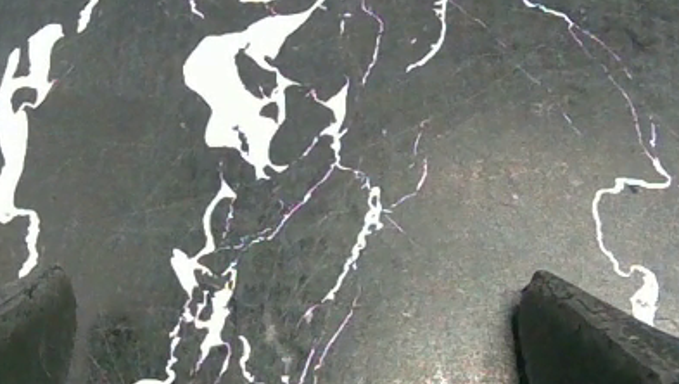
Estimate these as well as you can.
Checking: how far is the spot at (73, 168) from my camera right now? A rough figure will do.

Roughly 171 mm.

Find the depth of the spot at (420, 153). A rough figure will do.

Roughly 168 mm.

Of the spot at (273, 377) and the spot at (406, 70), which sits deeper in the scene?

The spot at (406, 70).

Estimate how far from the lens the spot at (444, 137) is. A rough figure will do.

Roughly 170 mm.

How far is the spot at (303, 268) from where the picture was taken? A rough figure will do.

Roughly 160 mm.

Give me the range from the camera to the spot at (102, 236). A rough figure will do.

Roughly 164 mm.

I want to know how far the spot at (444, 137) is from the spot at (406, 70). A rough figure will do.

Roughly 19 mm.

